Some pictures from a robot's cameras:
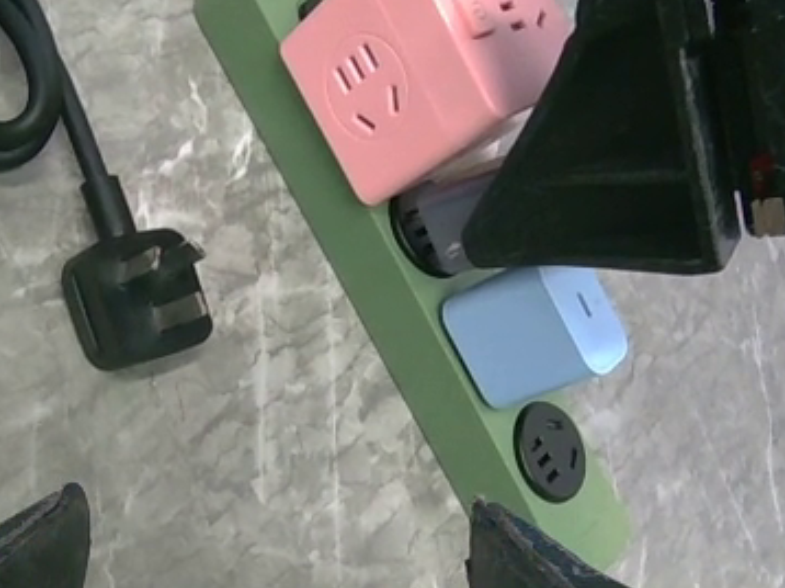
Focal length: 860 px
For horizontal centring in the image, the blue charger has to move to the left.
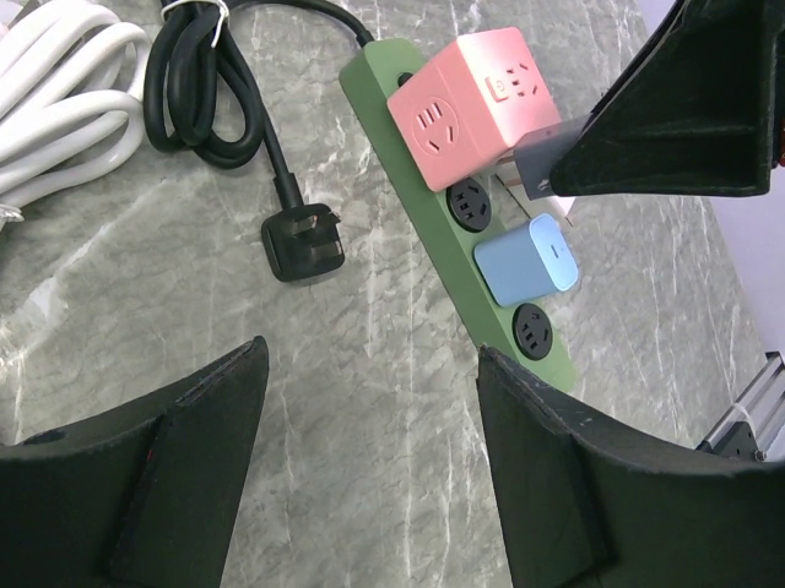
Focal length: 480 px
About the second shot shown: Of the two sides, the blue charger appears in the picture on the right.
